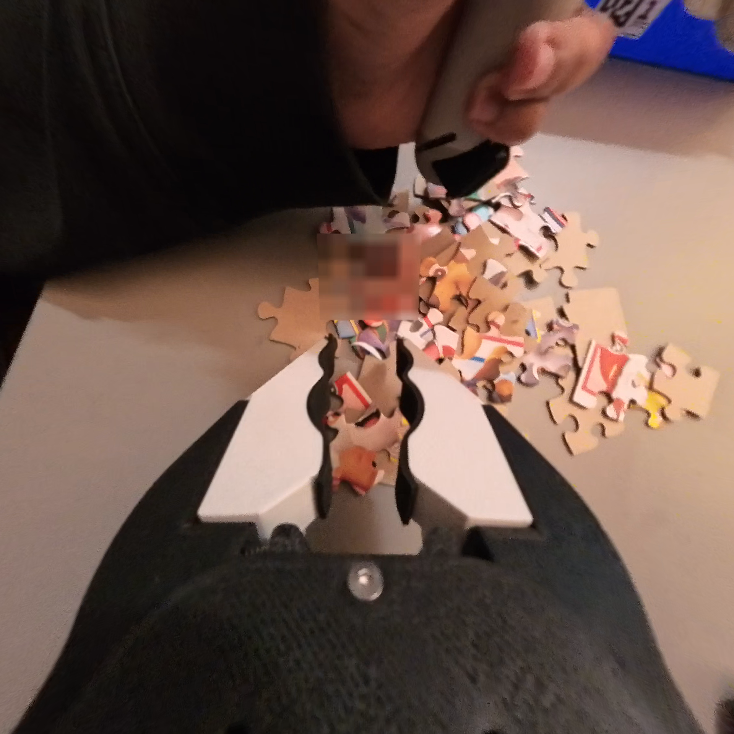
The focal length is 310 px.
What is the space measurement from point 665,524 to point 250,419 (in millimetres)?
237

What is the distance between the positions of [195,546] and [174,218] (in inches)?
5.50

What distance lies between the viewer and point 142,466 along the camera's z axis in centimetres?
15.5

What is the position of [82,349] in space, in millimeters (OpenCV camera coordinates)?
(-148, -9, 160)

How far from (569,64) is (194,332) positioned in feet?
0.61

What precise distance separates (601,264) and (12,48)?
291 millimetres

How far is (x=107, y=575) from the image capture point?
0.05 metres

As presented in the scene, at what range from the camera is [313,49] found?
0.287 feet

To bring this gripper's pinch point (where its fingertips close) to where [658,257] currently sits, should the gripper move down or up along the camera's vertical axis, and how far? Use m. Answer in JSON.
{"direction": "up", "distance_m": 0.058}

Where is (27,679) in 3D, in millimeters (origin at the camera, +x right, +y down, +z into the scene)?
(-151, 139, 137)

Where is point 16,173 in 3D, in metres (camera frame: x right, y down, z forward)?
(-0.141, -0.078, 0.124)

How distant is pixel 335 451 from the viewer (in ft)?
0.54

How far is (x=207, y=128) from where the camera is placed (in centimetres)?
10.8

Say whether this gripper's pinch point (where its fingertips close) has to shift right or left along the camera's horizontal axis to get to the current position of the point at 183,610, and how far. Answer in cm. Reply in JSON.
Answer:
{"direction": "left", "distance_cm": 2.8}

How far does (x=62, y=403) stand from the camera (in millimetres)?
155

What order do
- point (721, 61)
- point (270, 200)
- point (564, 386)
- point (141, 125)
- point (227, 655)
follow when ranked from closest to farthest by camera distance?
point (227, 655) → point (141, 125) → point (270, 200) → point (564, 386) → point (721, 61)

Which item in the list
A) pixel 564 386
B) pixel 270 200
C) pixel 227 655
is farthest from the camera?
pixel 564 386

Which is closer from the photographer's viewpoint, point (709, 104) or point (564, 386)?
point (564, 386)

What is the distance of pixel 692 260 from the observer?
0.676 ft

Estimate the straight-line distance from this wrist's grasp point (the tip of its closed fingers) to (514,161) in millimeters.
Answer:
159

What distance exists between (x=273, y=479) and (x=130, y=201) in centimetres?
13.5

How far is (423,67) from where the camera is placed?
108 millimetres

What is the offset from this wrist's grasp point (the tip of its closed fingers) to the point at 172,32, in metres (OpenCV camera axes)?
(-0.059, -0.086, -0.060)

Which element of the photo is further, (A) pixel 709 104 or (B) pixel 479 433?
(A) pixel 709 104

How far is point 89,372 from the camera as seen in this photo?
0.520 ft

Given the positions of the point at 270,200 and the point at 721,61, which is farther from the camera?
the point at 721,61

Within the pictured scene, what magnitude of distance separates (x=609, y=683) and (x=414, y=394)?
6.9cm
